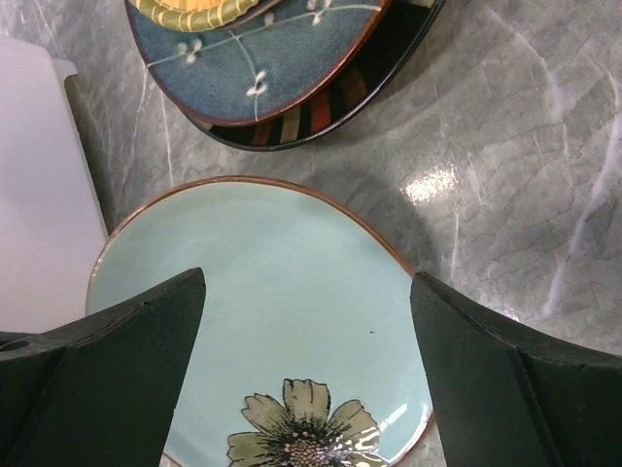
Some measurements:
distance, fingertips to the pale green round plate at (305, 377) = 4 in
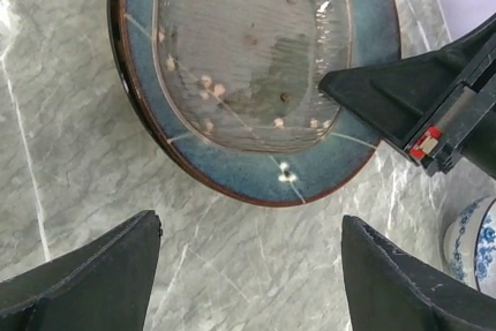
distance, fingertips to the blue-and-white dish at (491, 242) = 16 in
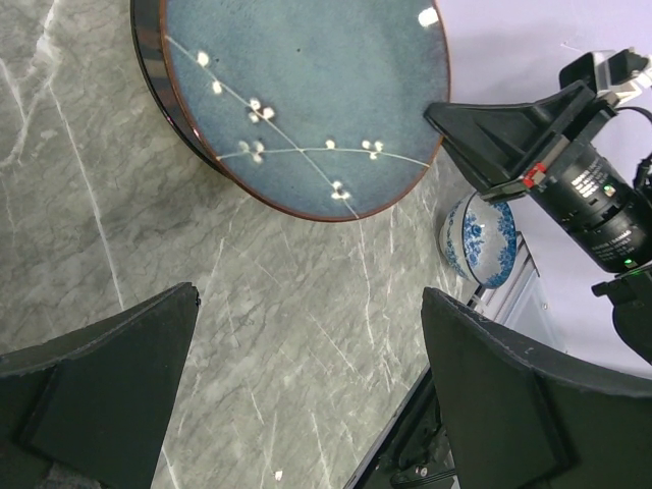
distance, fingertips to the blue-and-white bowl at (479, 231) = 17 in
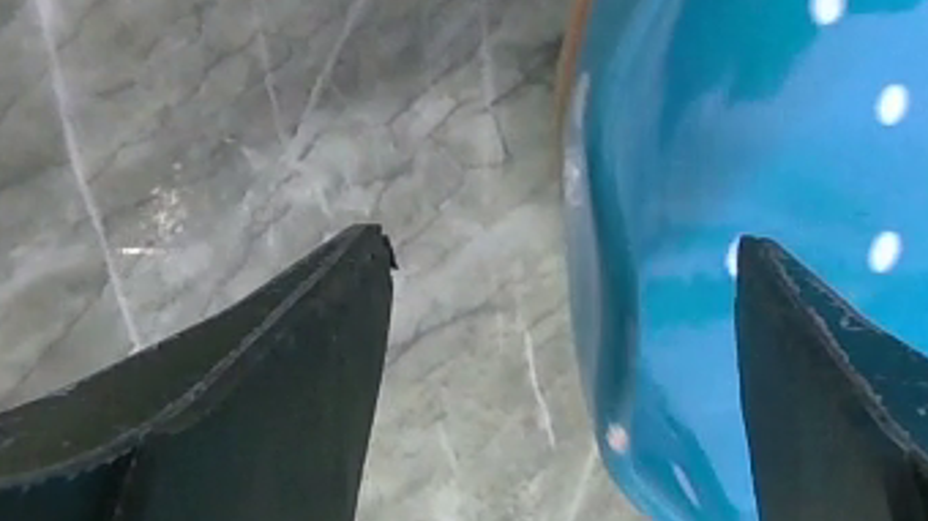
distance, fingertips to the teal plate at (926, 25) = 4 in
